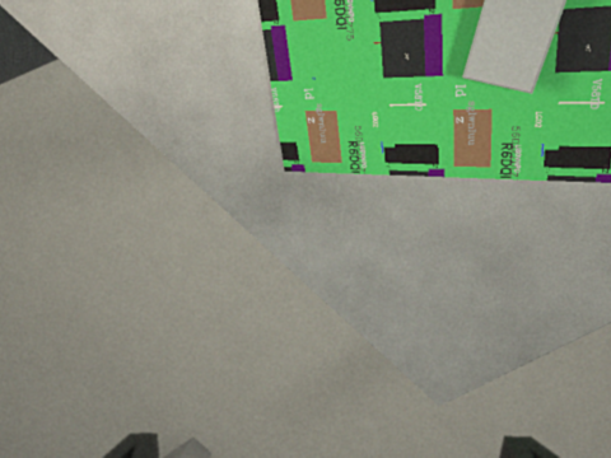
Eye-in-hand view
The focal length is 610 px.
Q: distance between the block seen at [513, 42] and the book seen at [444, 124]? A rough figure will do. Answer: 56 mm
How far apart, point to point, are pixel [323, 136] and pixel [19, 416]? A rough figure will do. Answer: 2544 mm
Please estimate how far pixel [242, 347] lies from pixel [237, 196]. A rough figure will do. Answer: 1399 mm
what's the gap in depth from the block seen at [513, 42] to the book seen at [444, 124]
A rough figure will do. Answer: 47 mm
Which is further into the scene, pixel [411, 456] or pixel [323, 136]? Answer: Pixel [411, 456]
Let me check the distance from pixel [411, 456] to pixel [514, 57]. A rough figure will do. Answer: 1621 mm
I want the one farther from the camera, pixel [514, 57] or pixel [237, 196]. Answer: Pixel [237, 196]
